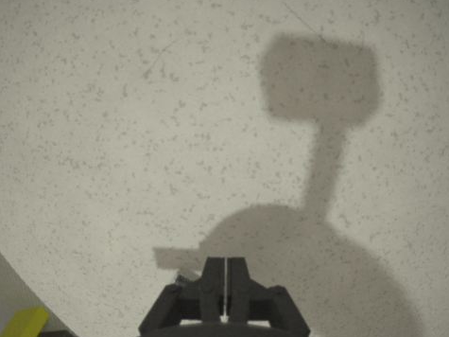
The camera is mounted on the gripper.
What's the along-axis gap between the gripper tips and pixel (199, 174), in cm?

1.6 cm

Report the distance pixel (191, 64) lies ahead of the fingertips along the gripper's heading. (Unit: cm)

1.5 cm

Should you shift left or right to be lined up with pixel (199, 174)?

left

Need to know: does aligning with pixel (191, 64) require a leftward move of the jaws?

yes

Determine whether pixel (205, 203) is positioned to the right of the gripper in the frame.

no

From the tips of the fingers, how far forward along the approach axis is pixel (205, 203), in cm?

1.6 cm

